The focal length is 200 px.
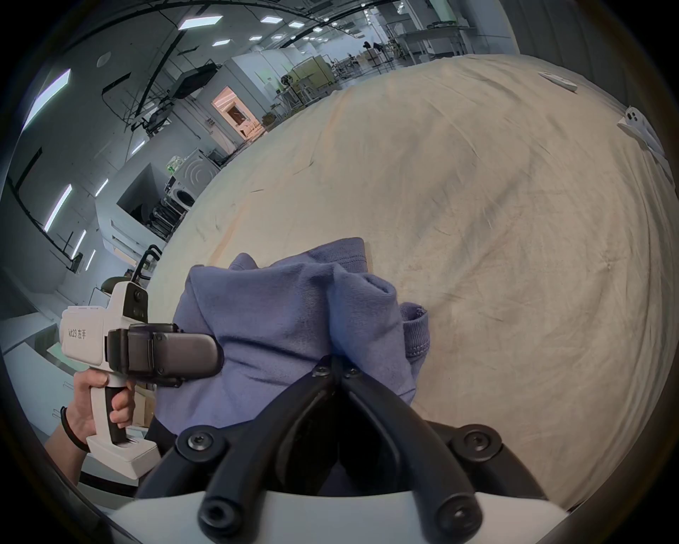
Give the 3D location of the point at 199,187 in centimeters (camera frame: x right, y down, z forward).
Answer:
(-185.0, -111.3, 207.3)

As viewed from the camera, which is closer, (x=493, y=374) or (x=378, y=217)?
(x=493, y=374)

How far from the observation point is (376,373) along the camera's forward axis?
85 millimetres

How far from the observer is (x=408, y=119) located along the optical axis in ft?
0.730

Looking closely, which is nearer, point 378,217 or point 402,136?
point 378,217

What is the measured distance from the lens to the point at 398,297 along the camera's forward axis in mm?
117

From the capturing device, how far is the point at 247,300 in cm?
12.2

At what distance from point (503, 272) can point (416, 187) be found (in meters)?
0.100

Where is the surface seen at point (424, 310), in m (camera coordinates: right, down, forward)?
(0.046, 0.020, 0.102)

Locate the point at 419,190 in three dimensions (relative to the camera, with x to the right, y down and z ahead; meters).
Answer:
(0.066, -0.068, 0.150)

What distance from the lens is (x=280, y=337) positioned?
0.108 meters

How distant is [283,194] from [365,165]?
129mm

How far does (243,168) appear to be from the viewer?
0.581m

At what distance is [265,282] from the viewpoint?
4.67 inches

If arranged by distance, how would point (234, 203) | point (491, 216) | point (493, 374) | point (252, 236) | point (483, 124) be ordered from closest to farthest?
point (493, 374)
point (491, 216)
point (483, 124)
point (252, 236)
point (234, 203)

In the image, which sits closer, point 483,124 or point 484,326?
point 484,326

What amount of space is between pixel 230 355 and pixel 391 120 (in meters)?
0.347

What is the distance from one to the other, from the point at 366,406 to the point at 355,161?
24.0cm

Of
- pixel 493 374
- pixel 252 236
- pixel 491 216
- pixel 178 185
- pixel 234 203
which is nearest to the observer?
pixel 493 374

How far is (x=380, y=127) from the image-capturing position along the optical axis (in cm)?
24.4

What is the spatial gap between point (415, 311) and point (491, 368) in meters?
0.052

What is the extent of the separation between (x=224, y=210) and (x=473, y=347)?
19.89 inches

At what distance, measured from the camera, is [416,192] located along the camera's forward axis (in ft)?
0.493
